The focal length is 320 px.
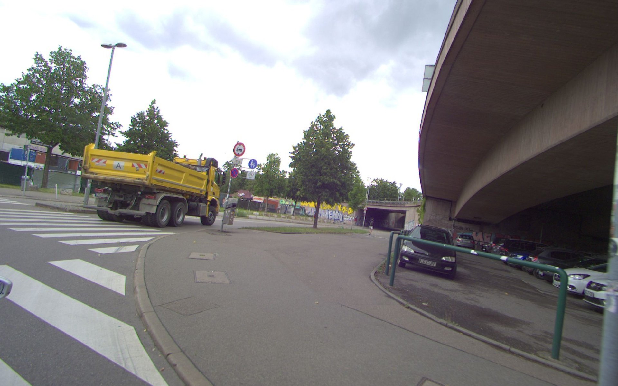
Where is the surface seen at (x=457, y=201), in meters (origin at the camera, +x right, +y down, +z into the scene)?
(17.43, -0.06, 37.53)

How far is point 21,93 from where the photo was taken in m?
23.8

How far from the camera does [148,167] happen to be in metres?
11.0

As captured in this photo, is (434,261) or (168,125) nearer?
(434,261)

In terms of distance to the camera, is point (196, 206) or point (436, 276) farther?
point (196, 206)

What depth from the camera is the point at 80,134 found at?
27449mm

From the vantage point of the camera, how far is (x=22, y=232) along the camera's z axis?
24.3 ft

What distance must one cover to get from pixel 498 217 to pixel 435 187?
6476 mm

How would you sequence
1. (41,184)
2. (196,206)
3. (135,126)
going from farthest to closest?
(135,126) > (41,184) > (196,206)

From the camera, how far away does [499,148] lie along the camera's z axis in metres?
16.9

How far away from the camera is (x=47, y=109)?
23.6 metres

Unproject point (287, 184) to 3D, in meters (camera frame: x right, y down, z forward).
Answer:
(-3.69, -2.70, 51.33)

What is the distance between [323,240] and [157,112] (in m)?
27.5

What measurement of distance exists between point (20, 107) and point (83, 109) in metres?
3.98

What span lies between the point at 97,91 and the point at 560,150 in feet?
106

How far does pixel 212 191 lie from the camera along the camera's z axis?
17475 mm

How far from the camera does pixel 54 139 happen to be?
2359 centimetres

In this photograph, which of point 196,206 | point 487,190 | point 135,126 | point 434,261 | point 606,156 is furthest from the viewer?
point 135,126

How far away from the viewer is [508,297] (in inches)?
313

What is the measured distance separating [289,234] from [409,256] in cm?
782

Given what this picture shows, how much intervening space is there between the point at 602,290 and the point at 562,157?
513 centimetres

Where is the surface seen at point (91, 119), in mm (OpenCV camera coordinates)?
(-18207, -6610, 26439)
